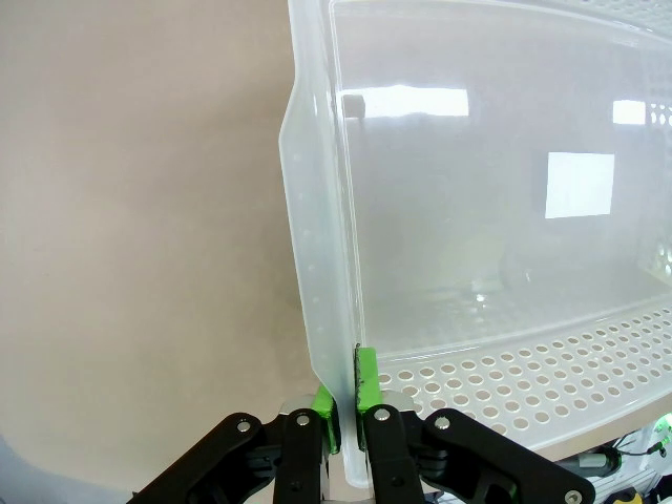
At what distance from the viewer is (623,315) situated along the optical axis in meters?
0.220

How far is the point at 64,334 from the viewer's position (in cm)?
21.9

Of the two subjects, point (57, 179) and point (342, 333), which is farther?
point (57, 179)

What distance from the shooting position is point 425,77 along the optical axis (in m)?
0.171

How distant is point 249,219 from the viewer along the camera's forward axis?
7.56 inches

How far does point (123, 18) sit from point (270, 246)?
0.502 ft

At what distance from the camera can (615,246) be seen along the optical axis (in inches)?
8.25

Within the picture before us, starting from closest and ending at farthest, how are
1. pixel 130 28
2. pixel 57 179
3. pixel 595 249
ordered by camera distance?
pixel 130 28 < pixel 57 179 < pixel 595 249

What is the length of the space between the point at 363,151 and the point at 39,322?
0.255 metres

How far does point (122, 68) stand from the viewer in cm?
16.4

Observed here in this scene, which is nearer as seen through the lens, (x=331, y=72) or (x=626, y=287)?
(x=331, y=72)

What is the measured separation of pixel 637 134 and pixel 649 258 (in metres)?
0.094

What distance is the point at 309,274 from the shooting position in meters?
0.109

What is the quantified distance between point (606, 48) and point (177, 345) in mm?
320

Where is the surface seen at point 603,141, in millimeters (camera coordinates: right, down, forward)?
(161, -70, 182)

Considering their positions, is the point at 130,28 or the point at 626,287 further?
the point at 626,287

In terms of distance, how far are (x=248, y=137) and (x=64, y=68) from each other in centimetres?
12.6

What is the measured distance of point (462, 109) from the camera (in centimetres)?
17.7

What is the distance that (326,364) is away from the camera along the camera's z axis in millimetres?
114

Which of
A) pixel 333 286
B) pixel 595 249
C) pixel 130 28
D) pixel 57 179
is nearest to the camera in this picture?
pixel 333 286

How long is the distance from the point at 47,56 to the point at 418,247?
250mm

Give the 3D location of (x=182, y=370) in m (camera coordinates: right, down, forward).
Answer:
(-0.099, 0.072, 0.224)

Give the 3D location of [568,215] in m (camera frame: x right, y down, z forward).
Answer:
(0.141, -0.025, 0.201)
